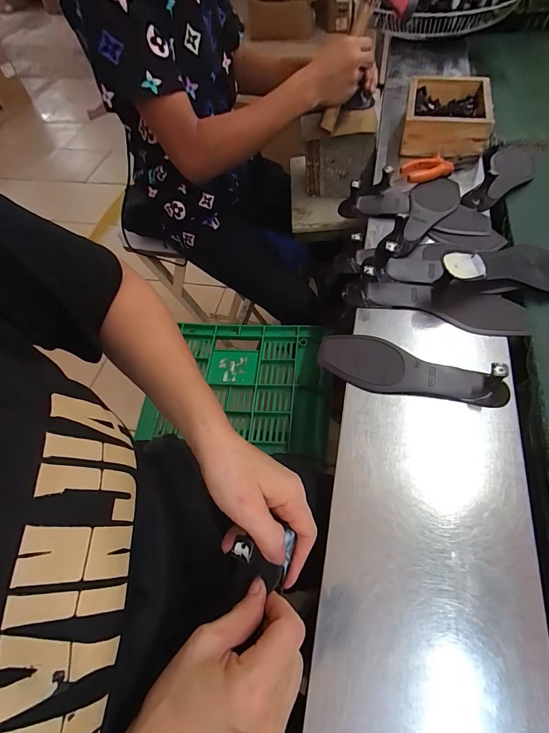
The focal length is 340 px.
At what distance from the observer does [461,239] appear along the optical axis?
21.69 inches

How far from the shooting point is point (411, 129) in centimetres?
68.0

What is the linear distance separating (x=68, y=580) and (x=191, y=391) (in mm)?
157

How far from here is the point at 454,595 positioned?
283 mm

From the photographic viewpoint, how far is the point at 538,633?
26.0 cm

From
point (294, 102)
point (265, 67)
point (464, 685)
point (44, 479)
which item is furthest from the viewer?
point (265, 67)

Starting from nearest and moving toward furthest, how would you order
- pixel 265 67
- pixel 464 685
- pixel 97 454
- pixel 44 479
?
pixel 44 479
pixel 97 454
pixel 464 685
pixel 265 67

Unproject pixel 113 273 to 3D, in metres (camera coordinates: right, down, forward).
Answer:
(-0.153, -0.085, 0.350)

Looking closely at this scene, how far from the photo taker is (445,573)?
294 millimetres

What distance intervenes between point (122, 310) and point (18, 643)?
0.252 meters

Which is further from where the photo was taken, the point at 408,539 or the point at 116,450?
the point at 408,539

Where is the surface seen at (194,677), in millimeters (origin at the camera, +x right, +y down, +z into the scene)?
(-48, 189, 191)

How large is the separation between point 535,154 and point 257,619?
93.6 centimetres

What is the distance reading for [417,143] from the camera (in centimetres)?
69.0

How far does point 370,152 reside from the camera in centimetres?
76.4

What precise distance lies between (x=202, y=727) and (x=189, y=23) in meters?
0.963

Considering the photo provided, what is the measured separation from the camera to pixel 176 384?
0.989ft

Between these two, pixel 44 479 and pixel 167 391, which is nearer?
pixel 44 479

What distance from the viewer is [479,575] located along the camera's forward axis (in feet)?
0.949

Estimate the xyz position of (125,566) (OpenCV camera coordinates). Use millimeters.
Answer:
(-91, 125, 204)

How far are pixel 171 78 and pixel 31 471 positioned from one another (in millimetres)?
699

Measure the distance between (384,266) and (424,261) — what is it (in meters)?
0.065

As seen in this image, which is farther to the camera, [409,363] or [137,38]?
[137,38]
